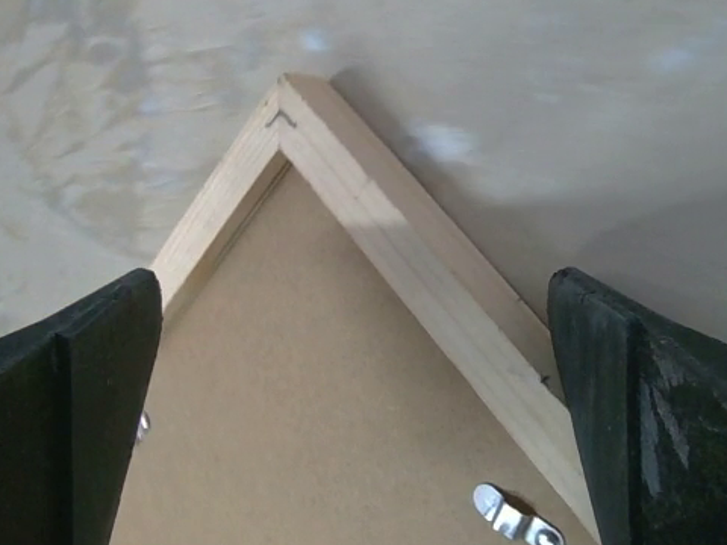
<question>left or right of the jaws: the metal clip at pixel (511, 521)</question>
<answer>Measured against the claw, the metal clip at pixel (511, 521) lies right.</answer>
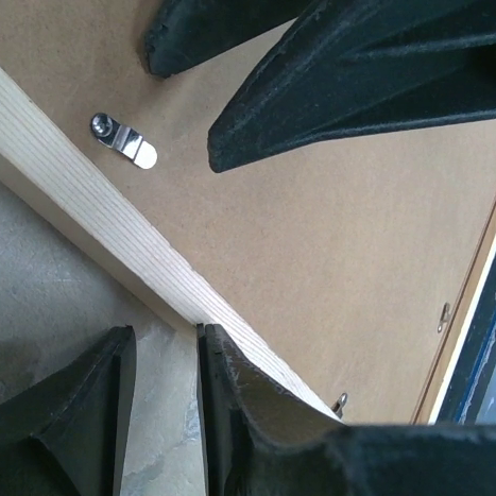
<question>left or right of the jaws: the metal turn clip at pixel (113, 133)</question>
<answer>Measured against the claw, the metal turn clip at pixel (113, 133) lies left.</answer>
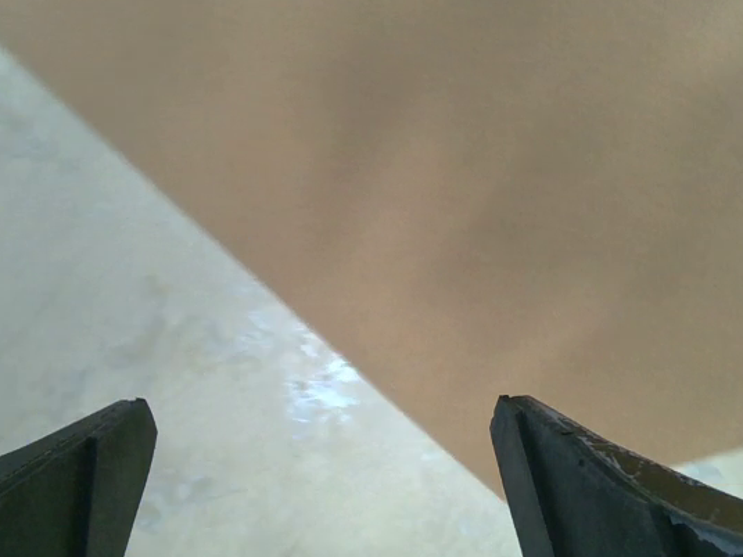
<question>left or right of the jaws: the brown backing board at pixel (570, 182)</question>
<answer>Measured against the claw, the brown backing board at pixel (570, 182) lies right.</answer>
